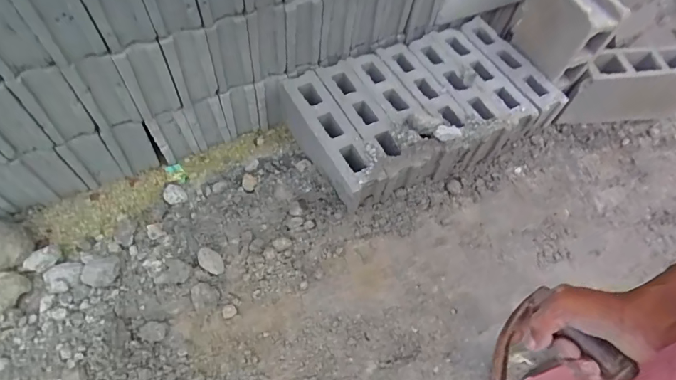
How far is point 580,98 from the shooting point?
1271 mm

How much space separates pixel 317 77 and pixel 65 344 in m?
0.877

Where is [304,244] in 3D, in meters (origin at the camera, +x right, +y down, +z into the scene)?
(-0.088, 0.141, 1.039)

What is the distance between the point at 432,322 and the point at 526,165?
1.957ft

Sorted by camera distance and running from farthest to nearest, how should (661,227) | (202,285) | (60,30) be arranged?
1. (661,227)
2. (202,285)
3. (60,30)

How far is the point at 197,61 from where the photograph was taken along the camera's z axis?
94.6cm

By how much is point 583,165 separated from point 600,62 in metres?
0.331

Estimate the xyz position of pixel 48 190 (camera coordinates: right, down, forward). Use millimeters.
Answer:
(-749, 1, 1033)

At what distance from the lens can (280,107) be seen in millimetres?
1230

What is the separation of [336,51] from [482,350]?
0.878m

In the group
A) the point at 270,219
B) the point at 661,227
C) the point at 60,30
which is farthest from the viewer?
the point at 661,227

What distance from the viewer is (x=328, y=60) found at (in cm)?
114.8

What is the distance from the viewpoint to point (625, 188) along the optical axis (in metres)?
1.273

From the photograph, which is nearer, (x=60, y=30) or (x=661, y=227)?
(x=60, y=30)

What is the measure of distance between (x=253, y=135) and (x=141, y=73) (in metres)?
0.395

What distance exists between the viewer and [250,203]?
1090 millimetres

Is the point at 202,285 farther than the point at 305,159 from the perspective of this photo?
No

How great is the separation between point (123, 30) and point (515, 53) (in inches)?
42.40

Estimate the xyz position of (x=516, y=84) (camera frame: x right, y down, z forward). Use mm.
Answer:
(528, -312, 1180)

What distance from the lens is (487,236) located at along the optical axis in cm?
113.7

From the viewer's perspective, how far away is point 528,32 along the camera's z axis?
1223mm

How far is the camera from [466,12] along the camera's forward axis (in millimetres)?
1298

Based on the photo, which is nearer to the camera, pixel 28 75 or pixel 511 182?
pixel 28 75
